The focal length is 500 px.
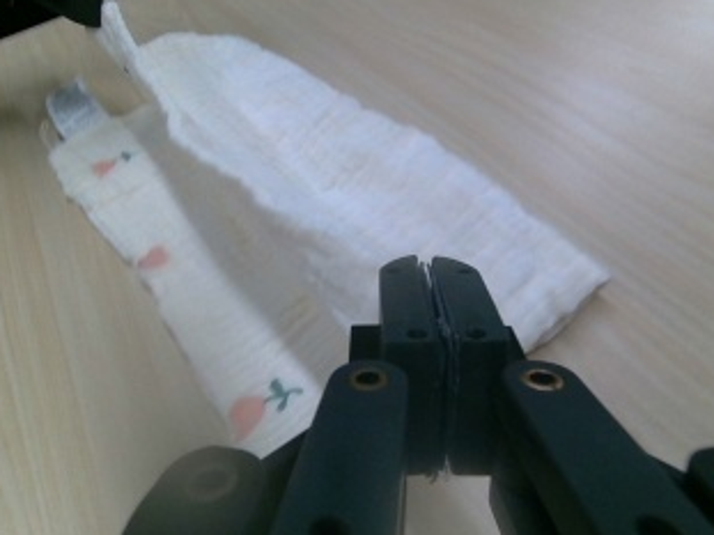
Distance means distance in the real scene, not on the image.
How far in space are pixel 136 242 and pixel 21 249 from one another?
6.6 cm

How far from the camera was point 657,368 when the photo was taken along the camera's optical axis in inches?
6.26

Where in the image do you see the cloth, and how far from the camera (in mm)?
(377, 187), 230 mm

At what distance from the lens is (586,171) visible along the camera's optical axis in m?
0.22

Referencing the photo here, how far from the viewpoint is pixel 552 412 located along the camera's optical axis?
0.06m

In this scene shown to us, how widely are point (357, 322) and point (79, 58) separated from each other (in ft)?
1.18

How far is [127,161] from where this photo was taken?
29.5 centimetres

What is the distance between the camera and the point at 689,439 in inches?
5.66

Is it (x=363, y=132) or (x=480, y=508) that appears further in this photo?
(x=363, y=132)

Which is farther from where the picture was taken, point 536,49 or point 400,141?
point 536,49

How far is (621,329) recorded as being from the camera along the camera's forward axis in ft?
0.56

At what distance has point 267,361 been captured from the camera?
18.7 centimetres

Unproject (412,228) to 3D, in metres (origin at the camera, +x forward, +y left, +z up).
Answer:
(0.208, -0.023, 0.016)

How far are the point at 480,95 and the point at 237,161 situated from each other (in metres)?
0.14

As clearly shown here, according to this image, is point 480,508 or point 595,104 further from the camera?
point 595,104

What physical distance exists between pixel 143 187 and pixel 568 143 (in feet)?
0.73

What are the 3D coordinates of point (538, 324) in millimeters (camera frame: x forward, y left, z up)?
(170, -63, -20)

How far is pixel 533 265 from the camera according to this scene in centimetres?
18.0
